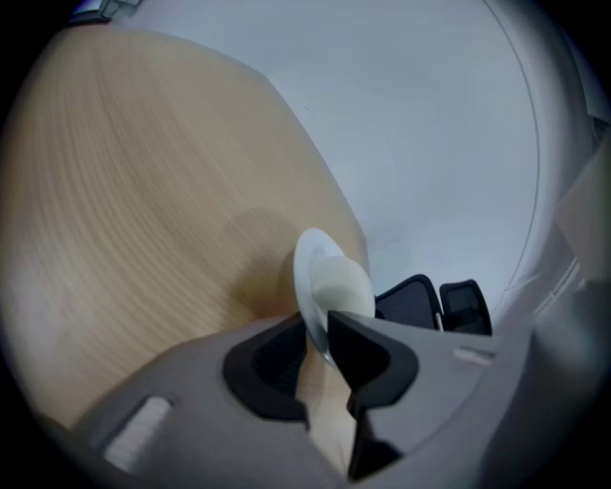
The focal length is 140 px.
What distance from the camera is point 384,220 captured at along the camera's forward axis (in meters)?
0.72

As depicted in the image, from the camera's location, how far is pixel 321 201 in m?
0.38

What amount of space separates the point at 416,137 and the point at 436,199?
32.9 cm

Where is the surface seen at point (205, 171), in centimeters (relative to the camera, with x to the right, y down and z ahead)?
(-11.2, -7.9, 12.7)

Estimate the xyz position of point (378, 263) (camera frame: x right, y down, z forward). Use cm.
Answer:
(47.6, 13.2, 91.8)

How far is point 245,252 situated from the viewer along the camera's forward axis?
145 mm

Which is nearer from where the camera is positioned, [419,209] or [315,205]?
[315,205]

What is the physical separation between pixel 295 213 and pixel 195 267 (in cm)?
18.5

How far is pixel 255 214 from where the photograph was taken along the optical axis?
0.17 meters

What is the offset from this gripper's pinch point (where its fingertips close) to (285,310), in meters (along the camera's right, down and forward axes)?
(-0.035, 0.027, 0.053)

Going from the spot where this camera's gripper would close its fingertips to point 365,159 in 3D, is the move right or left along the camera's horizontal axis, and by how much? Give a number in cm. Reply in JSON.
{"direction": "right", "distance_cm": 24.2}

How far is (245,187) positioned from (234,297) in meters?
0.13

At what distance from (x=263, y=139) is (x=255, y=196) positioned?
15.2 centimetres

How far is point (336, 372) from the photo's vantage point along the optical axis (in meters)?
0.19

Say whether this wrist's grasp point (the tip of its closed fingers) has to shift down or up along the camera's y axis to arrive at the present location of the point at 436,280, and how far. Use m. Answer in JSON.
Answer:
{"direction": "down", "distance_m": 0.241}

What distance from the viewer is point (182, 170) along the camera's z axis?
105mm

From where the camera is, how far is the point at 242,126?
0.20m

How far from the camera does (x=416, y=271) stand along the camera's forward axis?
35.56 inches

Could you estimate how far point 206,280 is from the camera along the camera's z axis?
0.339ft

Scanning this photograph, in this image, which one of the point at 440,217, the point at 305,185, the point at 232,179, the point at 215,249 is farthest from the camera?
the point at 440,217

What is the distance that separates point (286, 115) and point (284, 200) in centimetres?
43.1

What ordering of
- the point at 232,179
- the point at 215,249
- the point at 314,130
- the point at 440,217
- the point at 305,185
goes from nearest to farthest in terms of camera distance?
the point at 215,249, the point at 232,179, the point at 305,185, the point at 314,130, the point at 440,217

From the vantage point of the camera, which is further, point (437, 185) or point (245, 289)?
point (437, 185)

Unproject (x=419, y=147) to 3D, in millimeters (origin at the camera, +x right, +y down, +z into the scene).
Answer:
(485, -421, 466)

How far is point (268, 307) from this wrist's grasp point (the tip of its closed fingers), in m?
0.06

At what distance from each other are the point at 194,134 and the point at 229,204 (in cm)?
10.4
